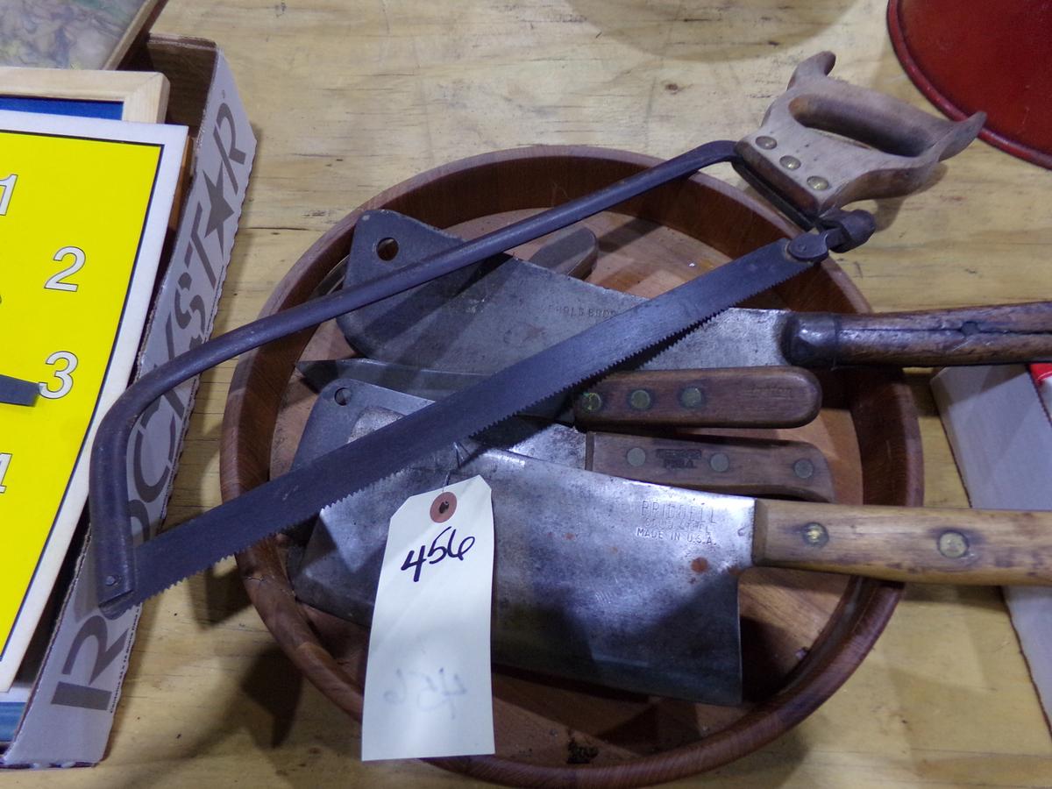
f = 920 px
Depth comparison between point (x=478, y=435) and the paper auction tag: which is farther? Point (x=478, y=435).
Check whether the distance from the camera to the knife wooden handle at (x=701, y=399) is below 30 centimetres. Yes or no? No.
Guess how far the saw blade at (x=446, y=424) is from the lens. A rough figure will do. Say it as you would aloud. Forty-five centimetres.
